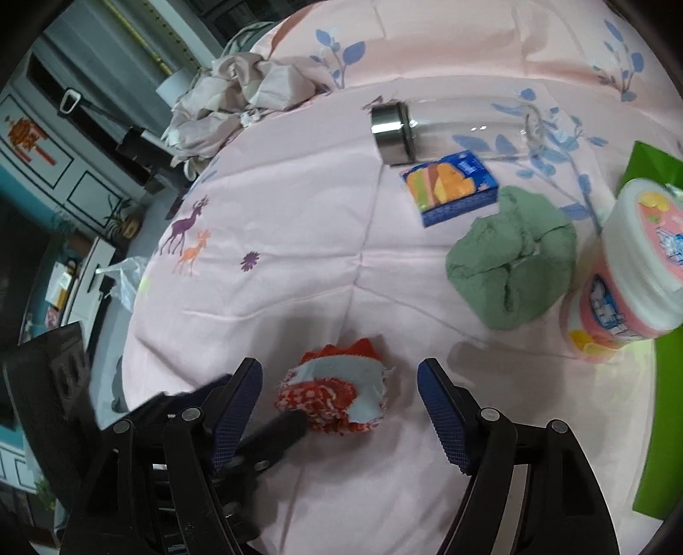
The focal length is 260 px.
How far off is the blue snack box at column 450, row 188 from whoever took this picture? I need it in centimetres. 18.1 centimetres
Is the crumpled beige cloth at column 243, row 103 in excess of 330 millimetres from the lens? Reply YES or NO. YES
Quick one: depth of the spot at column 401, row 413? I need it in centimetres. 15.5 centimetres
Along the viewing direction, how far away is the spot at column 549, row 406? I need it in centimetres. 11.5 centimetres
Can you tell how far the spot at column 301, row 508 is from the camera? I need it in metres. 0.145 metres
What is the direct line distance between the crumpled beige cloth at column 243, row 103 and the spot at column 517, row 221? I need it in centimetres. 57.1 centimetres
